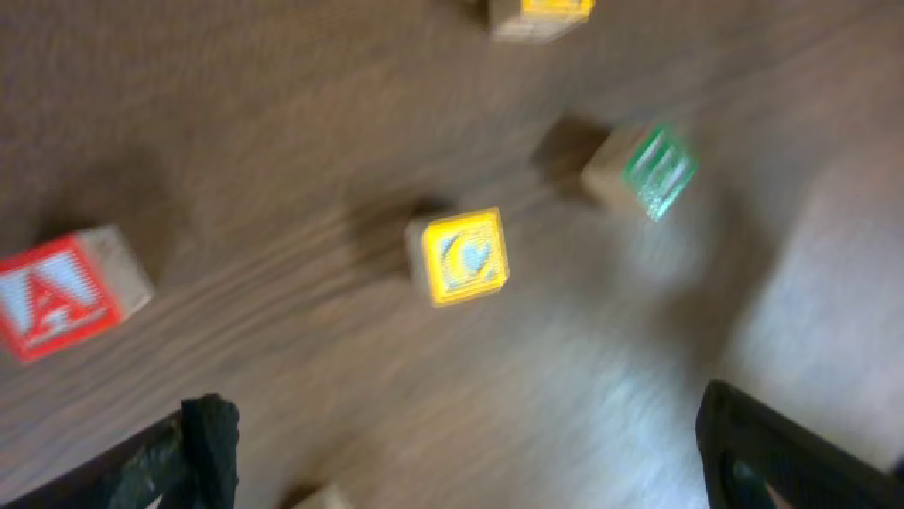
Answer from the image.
1. For a viewer looking at a mirror reflection of this photo, which item sits on the left-hand side, the block at (74, 283) or the small cube at (641, 168)?
the small cube
2. If a banner gradually covered the image from the bottom up, which of the small cube at (641, 168) or the block at (74, 283) would be hidden first?
the block
3. If the small cube at (641, 168) and the block at (74, 283) traded places in a tray, with the block at (74, 283) moving to where the small cube at (641, 168) is, which way in the image would the block at (74, 283) move, right or left?
right
